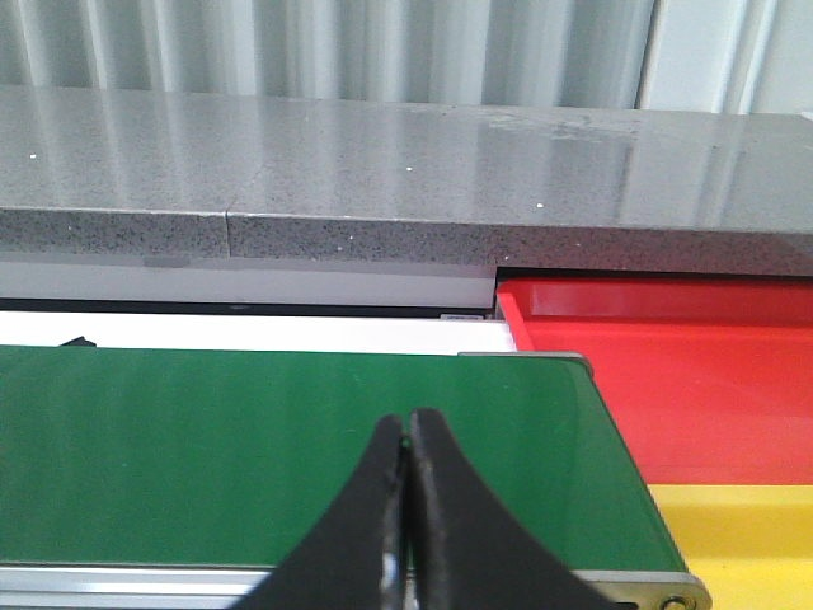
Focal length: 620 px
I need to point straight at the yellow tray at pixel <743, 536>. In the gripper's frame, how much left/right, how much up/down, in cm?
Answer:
16.7 cm to the right; 15.6 cm down
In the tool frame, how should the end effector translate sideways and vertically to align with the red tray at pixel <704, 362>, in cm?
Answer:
22.9 cm to the right; 15.4 cm down
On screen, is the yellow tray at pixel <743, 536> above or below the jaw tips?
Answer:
below
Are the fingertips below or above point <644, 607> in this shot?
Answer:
above
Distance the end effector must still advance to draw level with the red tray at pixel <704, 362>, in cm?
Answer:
34.3 cm
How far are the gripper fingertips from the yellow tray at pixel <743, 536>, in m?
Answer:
0.277 m
